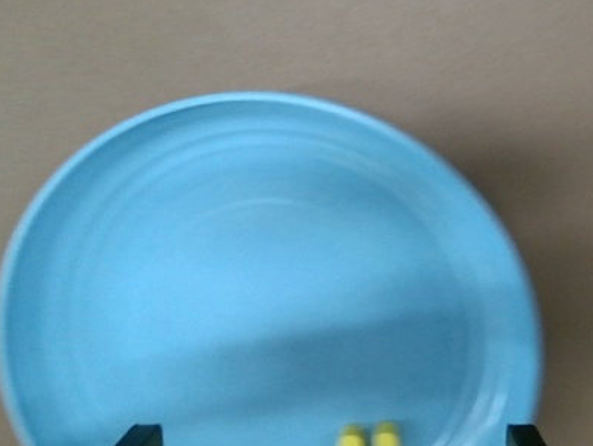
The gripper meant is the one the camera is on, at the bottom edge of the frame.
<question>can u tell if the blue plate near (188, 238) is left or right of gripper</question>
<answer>left</answer>
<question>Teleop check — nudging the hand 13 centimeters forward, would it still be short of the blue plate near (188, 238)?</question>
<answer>nope</answer>
